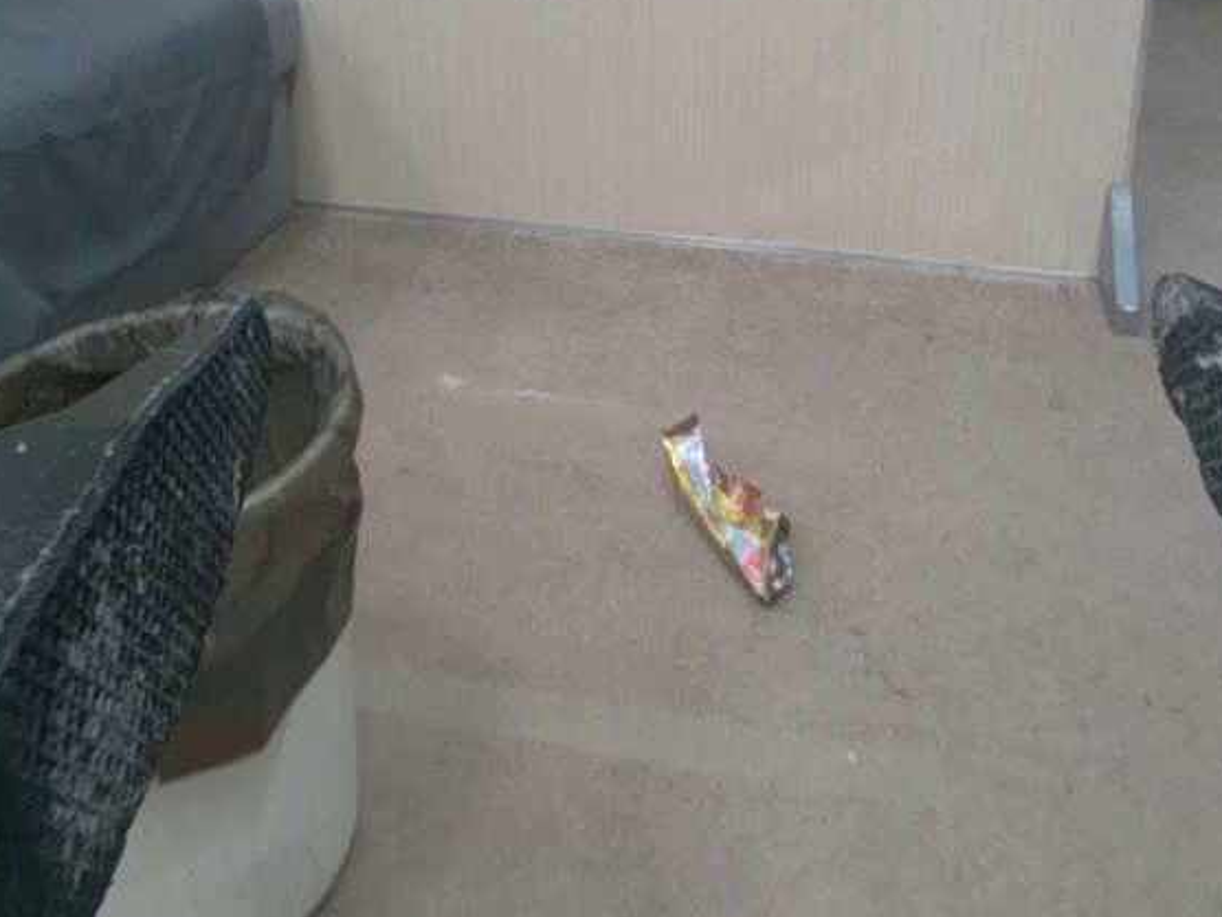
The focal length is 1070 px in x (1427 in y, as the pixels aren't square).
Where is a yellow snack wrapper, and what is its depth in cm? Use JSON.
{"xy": [728, 511], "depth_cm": 101.8}
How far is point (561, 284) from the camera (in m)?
1.463
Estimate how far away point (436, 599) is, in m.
0.953
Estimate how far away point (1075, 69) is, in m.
1.421
